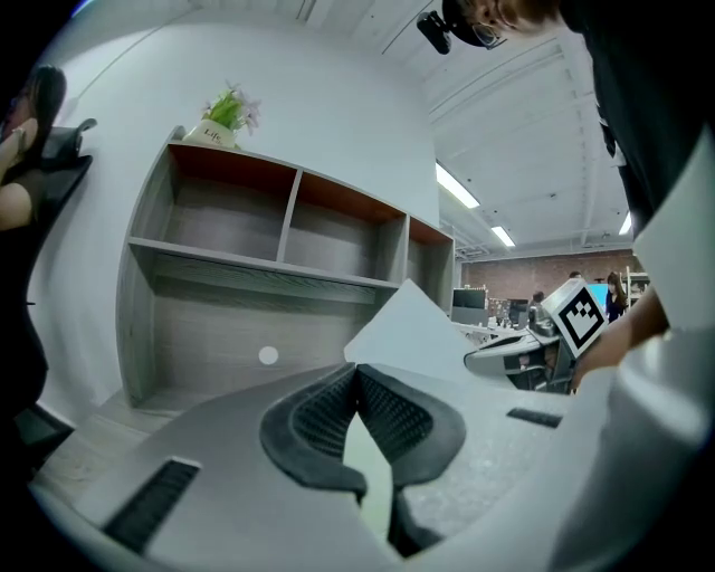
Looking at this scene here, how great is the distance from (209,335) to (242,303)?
12.1 cm

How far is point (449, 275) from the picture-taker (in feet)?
1.941

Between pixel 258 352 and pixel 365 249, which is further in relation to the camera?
pixel 365 249

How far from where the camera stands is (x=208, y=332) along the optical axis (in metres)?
0.324

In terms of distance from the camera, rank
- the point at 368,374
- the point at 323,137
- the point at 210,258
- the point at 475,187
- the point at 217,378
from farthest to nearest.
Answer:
the point at 475,187 → the point at 323,137 → the point at 217,378 → the point at 210,258 → the point at 368,374

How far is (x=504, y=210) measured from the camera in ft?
9.114

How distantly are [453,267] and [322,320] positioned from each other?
1.658ft

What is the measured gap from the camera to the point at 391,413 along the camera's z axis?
0.227 ft

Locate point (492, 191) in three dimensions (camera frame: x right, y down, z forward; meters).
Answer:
(2.495, -1.687, 2.394)

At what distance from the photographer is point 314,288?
0.449 metres

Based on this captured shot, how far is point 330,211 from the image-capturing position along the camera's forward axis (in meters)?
0.490

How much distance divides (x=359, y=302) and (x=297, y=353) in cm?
23.6

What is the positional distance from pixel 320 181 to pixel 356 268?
0.905ft

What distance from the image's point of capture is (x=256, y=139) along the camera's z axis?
0.374m

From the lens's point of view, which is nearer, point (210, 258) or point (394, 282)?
point (210, 258)

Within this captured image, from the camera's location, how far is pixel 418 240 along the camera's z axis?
65.6cm

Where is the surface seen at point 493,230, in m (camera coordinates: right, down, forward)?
(3.386, -1.296, 3.427)
